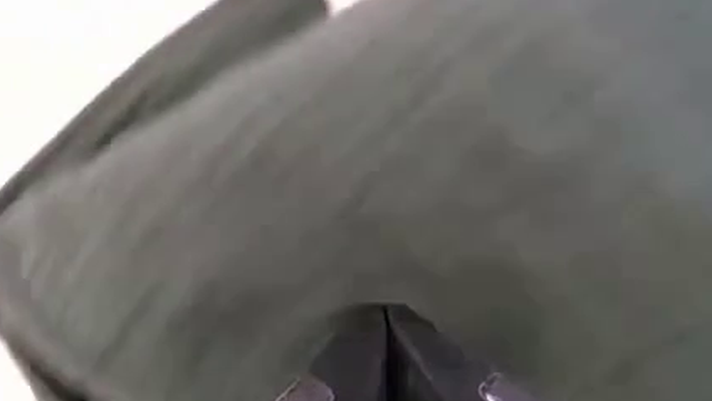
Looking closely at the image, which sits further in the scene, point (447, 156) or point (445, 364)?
point (447, 156)

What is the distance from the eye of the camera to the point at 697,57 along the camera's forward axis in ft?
0.421

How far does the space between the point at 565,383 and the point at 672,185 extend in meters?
0.050

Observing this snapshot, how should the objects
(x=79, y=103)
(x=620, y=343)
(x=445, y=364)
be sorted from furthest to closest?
(x=79, y=103)
(x=620, y=343)
(x=445, y=364)

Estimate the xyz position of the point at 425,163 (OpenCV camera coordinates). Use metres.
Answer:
(0.017, -0.009, 0.135)

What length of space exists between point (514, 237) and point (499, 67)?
0.041m

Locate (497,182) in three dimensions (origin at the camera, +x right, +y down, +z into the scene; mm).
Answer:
(34, -4, 131)

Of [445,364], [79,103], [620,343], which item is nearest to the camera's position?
[445,364]

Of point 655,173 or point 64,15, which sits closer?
point 655,173

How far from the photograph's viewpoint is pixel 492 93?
135mm

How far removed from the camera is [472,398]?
6.7cm

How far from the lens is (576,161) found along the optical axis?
0.129 metres

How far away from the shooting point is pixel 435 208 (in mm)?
133

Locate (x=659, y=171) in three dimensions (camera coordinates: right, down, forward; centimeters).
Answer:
(6.8, -0.6, 12.5)

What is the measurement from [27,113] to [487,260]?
151 millimetres

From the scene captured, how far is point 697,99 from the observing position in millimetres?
127

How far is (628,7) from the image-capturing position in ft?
0.436

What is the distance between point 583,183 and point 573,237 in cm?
1.3

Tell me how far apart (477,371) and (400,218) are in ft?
0.207

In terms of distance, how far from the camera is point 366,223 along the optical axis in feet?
0.445

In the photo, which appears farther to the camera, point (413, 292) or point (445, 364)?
point (413, 292)

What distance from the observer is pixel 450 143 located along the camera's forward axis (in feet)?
0.442

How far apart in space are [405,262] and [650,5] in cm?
8.3
